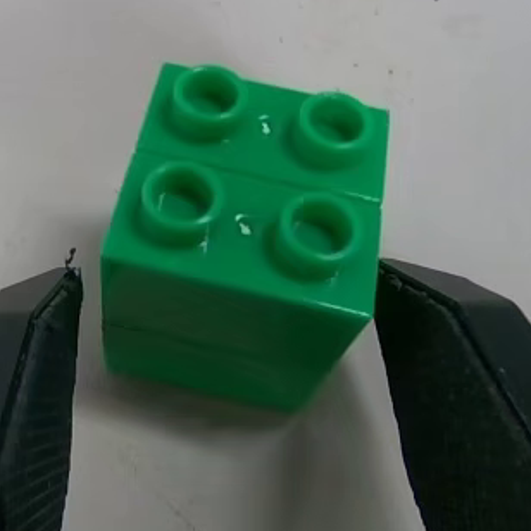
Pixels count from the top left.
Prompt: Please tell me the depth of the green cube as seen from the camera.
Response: 8.6 centimeters.

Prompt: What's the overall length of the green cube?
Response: close to 4.7 centimeters

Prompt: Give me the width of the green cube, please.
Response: It measures about 3.3 centimeters.

